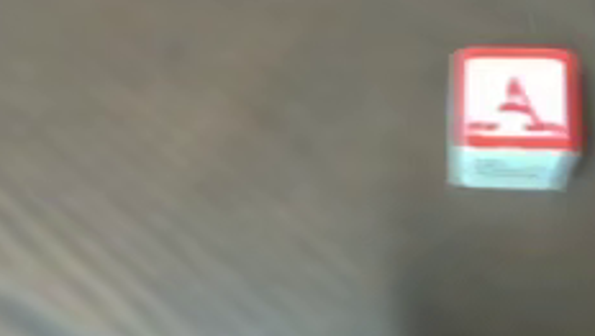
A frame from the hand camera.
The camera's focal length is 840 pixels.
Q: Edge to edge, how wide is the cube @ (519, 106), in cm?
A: Approx. 3.4 cm
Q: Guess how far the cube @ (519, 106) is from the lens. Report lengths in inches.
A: Approx. 8.8 in
